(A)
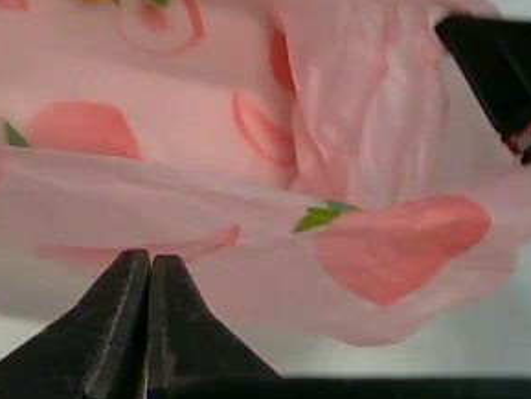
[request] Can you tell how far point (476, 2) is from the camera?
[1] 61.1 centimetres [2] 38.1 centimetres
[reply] 2
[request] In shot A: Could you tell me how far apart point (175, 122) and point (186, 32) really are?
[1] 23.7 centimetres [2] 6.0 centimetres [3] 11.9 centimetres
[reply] 2
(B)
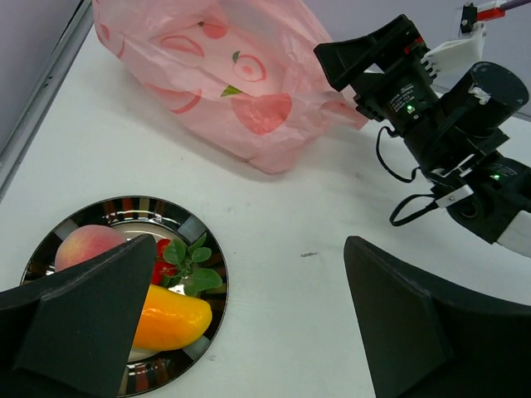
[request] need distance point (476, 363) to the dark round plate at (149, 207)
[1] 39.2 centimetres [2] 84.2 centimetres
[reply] 1
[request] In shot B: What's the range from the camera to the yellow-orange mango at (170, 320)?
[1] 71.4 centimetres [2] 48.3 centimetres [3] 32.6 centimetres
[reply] 3
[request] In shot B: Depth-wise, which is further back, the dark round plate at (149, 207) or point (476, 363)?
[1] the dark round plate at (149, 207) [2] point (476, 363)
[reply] 1
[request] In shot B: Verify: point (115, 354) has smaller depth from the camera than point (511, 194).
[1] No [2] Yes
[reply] 2
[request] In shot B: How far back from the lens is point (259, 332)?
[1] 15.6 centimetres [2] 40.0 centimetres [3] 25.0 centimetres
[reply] 2
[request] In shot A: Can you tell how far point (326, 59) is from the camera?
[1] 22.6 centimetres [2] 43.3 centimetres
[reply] 2
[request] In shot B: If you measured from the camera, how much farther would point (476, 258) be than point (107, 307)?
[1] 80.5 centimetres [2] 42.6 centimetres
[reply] 2
